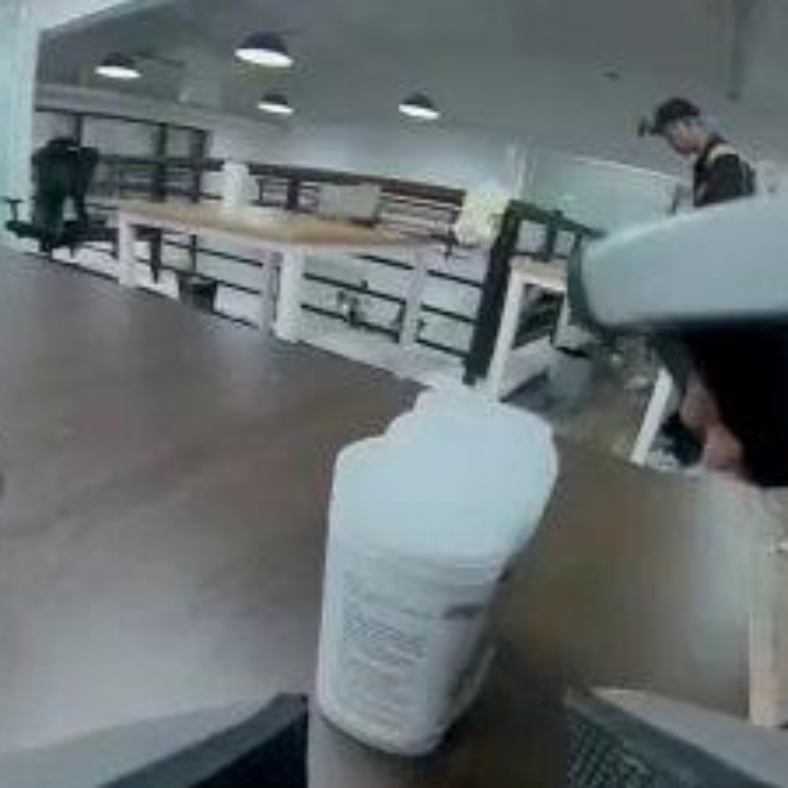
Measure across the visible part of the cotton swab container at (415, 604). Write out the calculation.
Physical size ≈ 3.9 cm
Edges: (327, 532), (498, 596)
Size in pixels = √((498 - 327)² + (596 - 532)²) = 183 px
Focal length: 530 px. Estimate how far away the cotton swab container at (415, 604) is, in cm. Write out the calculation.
Distance = focal length × physical size / size in pixels = 530 × 3.9 / 183 = 11.3 cm
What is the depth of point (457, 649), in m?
0.11
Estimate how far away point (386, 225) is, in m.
2.43
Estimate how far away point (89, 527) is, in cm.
18.9
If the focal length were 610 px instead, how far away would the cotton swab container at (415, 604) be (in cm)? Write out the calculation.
Distance = focal length × physical size / size in pixels = 610 × 3.9 / 183 = 13.0 cm
